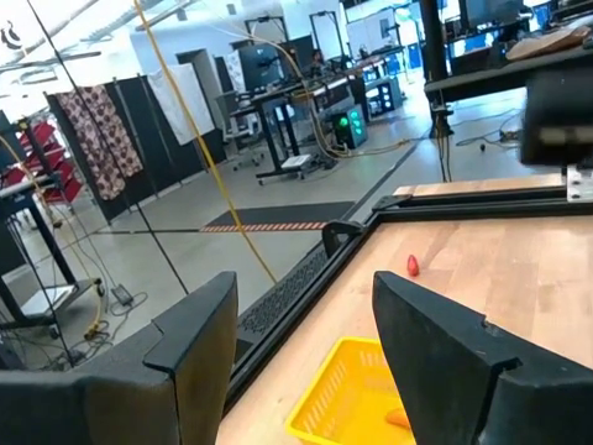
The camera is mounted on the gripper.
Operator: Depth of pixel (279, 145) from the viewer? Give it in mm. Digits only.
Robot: 4936
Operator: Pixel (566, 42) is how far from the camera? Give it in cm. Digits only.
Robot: 102.0
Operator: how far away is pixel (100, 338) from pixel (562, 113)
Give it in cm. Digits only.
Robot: 262.8
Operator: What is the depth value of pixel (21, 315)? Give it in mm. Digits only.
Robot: 2507
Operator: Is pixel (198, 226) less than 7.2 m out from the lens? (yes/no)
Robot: Yes
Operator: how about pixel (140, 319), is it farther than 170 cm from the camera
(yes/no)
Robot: Yes
